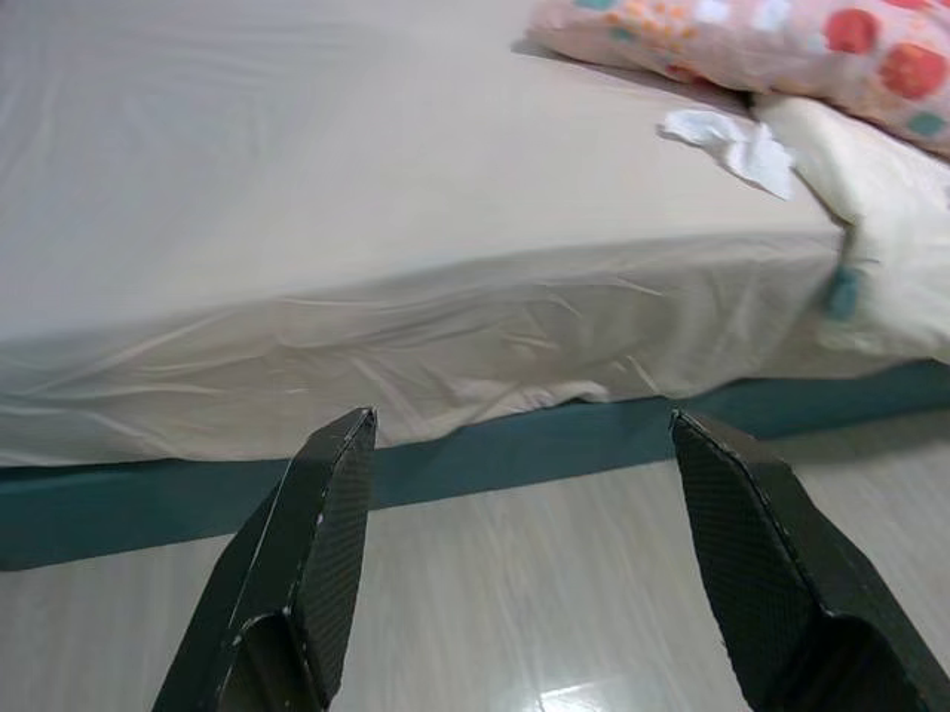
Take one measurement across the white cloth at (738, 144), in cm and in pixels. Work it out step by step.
Actual span ≈ 15.9 cm
Endpoints: (676, 111), (791, 173)
Span in pixels = sqrt((791 - 676)^2 + (173 - 111)^2) = 131 px
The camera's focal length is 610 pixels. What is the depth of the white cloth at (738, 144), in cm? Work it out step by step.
Depth = focal length * actual span / span in pixels = 610 * 15.9 / 131 = 74.0 cm
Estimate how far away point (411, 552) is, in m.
0.86
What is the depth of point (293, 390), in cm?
64.4
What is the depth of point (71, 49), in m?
0.86
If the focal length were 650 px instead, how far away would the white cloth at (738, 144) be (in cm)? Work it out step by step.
Depth = focal length * actual span / span in pixels = 650 * 15.9 / 131 = 78.9 cm
